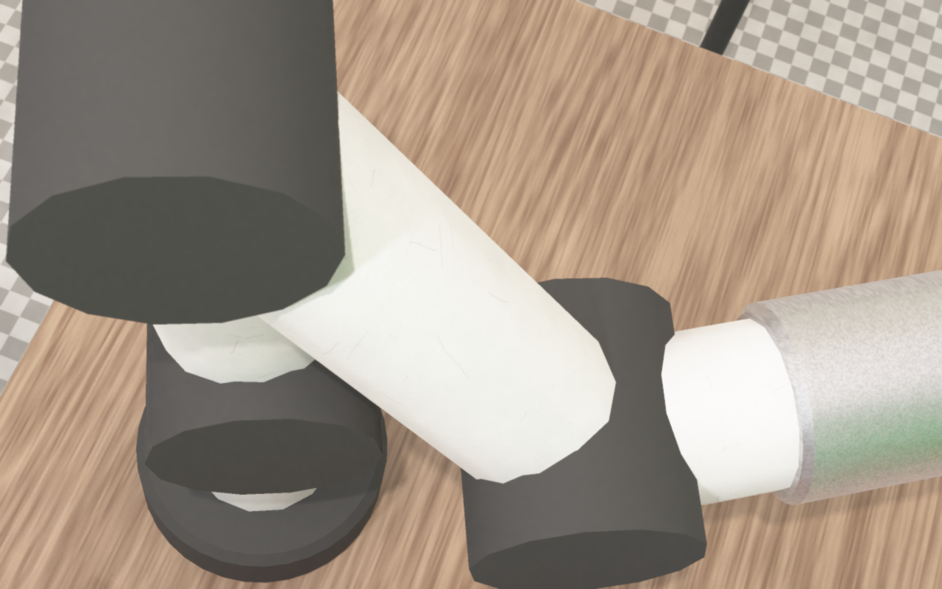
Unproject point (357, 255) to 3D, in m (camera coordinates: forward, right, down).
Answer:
(0.371, -0.030, -0.010)

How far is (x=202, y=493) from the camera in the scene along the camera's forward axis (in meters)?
0.583

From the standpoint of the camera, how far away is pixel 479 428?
42.7 cm

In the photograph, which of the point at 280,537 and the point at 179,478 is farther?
the point at 280,537

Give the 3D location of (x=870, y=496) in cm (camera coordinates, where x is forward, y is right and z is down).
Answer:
(65.9, 18.6, 9.4)

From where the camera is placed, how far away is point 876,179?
0.736 metres

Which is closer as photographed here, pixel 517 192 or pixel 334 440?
pixel 334 440

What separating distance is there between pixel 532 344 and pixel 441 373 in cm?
3.2

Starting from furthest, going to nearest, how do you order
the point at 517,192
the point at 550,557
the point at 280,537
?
the point at 517,192 → the point at 280,537 → the point at 550,557

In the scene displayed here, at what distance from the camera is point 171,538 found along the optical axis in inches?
23.27

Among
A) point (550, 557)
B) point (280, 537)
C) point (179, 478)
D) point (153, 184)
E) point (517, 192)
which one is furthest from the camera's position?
point (517, 192)

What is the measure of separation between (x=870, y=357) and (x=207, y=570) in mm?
293

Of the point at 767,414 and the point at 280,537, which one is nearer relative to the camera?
the point at 767,414

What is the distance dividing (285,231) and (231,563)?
27.8cm

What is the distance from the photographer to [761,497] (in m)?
0.652

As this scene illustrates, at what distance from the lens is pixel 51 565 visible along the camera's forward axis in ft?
1.958

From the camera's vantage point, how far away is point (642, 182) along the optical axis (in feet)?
2.350

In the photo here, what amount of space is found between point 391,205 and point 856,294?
7.72 inches

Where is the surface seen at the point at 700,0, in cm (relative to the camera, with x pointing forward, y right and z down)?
(183.3, 29.7, -38.2)

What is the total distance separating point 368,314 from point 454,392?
4.4 centimetres

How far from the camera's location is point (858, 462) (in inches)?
18.73

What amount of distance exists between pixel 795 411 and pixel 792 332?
27 mm

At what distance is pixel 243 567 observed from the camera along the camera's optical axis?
22.77 inches
